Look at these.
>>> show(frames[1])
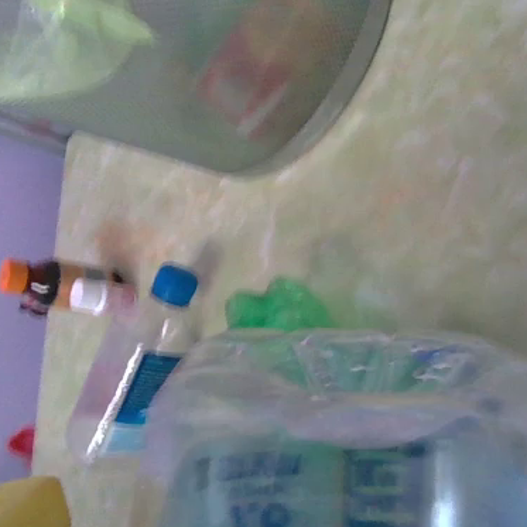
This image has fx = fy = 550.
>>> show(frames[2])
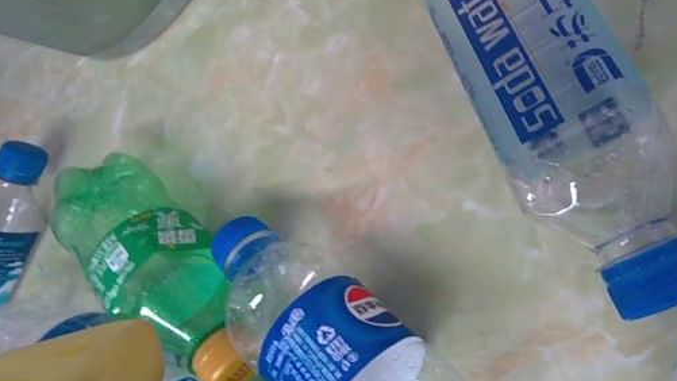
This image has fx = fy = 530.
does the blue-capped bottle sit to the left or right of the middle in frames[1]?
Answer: Left.
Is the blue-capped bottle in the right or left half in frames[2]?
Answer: Right.
